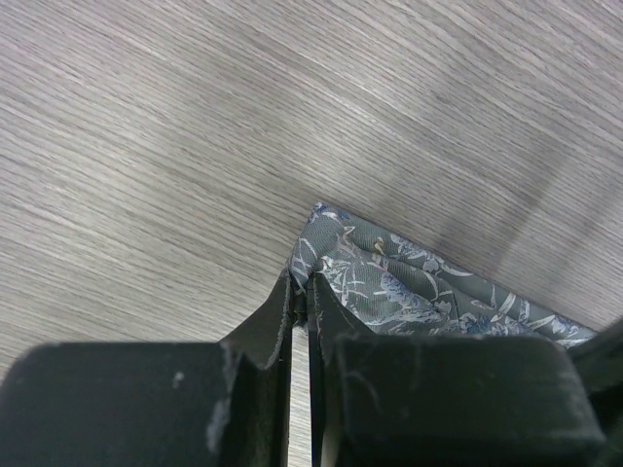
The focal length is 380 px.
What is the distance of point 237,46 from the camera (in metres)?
0.161

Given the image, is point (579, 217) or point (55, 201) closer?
point (55, 201)

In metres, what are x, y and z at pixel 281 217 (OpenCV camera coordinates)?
(-0.014, -0.009, 0.180)

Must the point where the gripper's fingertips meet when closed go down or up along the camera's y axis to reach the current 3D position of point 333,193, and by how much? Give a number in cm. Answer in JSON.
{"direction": "up", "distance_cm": 3.8}

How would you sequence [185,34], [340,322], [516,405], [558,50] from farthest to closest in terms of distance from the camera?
[558,50], [185,34], [340,322], [516,405]

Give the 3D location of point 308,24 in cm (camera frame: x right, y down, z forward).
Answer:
(-0.2, -9.1, 16.3)

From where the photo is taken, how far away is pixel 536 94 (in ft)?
0.601

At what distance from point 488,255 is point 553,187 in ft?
0.158

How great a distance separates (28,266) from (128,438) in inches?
7.07

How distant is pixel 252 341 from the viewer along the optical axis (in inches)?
3.24

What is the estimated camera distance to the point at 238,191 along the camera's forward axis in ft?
0.572

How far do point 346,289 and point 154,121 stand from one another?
11.2 centimetres

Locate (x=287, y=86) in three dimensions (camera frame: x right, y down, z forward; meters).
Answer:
(-0.011, -0.066, 0.167)

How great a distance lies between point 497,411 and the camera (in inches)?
1.22

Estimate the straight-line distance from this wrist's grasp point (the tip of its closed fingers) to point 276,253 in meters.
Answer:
0.038

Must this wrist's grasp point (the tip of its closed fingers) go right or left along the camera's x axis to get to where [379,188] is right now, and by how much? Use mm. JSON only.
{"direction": "right", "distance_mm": 35}

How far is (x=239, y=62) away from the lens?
0.163 meters

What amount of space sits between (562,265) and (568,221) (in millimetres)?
24

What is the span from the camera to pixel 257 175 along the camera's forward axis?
174mm

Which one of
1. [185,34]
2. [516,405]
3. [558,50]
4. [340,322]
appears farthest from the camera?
[558,50]

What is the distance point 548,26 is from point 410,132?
0.081 metres

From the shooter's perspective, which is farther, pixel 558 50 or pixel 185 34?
pixel 558 50

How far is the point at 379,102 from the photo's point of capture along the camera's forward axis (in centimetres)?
17.4

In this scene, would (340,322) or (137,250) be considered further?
(137,250)

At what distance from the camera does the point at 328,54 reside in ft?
0.547

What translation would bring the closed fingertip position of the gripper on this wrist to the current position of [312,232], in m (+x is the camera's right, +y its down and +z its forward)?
(0.004, -0.020, 0.021)

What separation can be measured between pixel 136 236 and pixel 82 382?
154 mm
